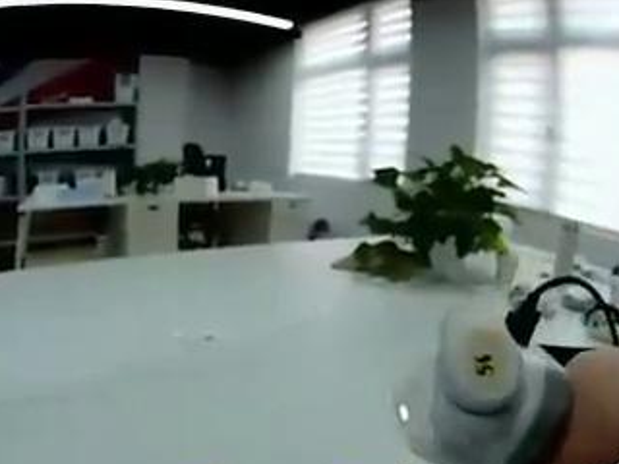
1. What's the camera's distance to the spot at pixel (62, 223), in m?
4.40
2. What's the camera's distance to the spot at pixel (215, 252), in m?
1.22
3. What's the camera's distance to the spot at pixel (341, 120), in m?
4.20
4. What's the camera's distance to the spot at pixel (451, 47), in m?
2.84
